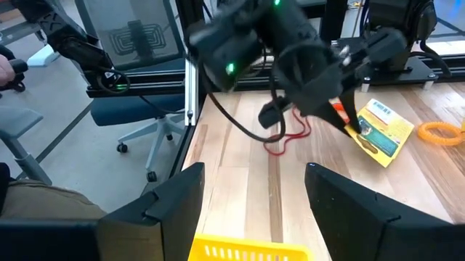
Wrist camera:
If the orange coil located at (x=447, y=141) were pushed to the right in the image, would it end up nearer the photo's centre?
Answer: No
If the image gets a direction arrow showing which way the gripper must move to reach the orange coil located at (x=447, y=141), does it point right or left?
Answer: Right
